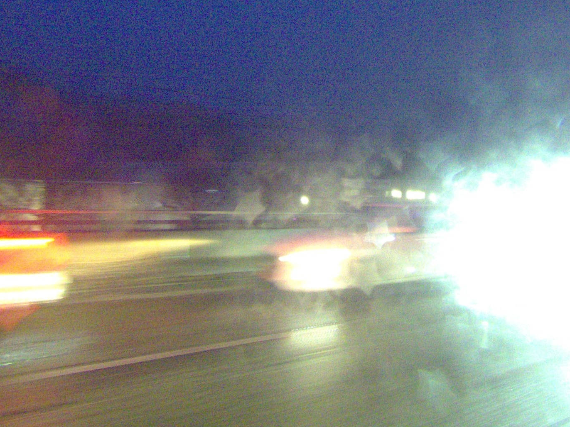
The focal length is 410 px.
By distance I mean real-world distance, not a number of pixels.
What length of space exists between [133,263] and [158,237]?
22.8 inches

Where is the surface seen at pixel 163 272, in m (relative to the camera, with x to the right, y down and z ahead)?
(-2.07, 0.98, 7.21)

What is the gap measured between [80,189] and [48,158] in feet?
48.6

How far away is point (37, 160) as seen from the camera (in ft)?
107

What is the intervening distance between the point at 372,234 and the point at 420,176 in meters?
66.1

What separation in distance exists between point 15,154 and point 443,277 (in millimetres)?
34786

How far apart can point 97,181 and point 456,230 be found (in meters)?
48.6

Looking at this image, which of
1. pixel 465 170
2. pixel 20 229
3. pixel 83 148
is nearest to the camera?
pixel 20 229

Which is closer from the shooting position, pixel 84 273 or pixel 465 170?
pixel 84 273

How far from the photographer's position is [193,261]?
751 centimetres

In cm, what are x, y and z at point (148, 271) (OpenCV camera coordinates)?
(-230, 94, 712)

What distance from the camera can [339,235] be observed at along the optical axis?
6348mm

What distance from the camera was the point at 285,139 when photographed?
127 feet

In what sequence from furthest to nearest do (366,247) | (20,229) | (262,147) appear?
(262,147) > (366,247) > (20,229)

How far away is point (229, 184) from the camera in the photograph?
118 feet

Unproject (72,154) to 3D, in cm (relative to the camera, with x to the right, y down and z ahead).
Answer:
(-1661, -451, 3311)

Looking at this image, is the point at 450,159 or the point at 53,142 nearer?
the point at 450,159

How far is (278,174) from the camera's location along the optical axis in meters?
36.1

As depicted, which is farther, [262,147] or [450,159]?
[262,147]

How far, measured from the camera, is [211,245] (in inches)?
305

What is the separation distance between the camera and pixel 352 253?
608 cm

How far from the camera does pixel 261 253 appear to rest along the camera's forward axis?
8130 mm

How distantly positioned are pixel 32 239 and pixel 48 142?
3226 cm
